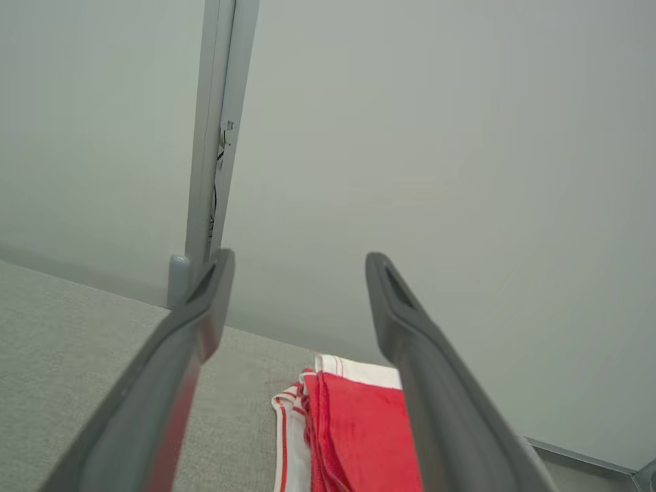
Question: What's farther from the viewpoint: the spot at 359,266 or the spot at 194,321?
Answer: the spot at 359,266

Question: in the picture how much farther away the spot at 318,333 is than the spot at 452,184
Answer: 16.3 centimeters

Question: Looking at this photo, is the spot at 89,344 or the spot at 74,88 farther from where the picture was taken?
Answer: the spot at 74,88

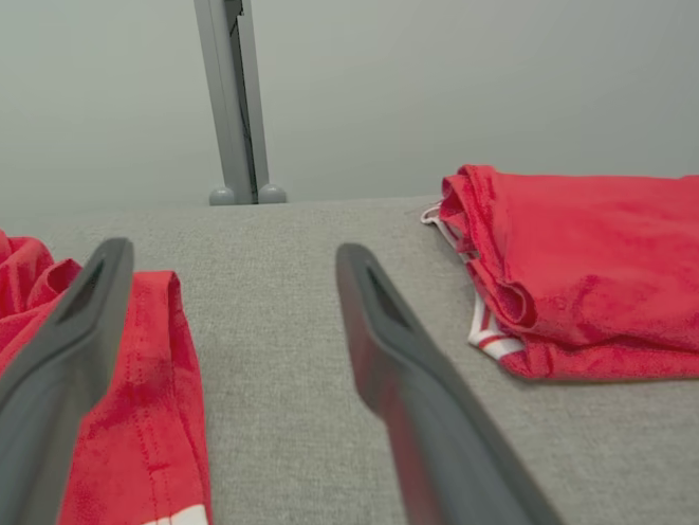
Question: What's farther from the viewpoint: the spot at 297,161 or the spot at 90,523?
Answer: the spot at 297,161

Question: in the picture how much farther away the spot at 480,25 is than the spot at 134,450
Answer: 41.7 centimeters

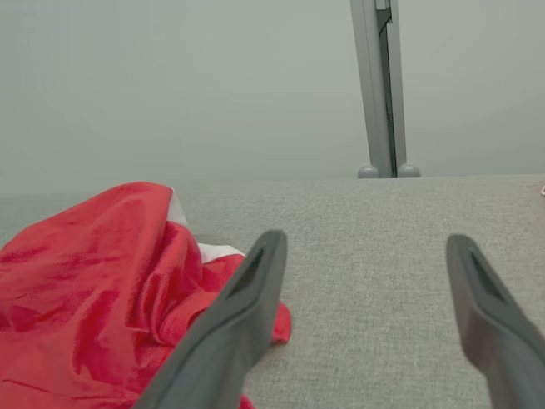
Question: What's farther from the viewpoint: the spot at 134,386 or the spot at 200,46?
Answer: the spot at 200,46

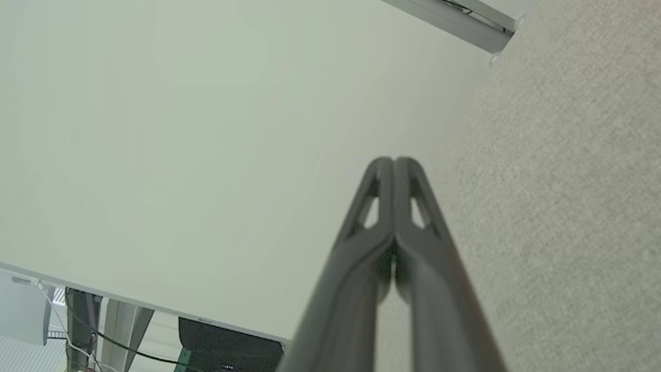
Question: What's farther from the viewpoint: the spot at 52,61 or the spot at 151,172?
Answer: the spot at 151,172

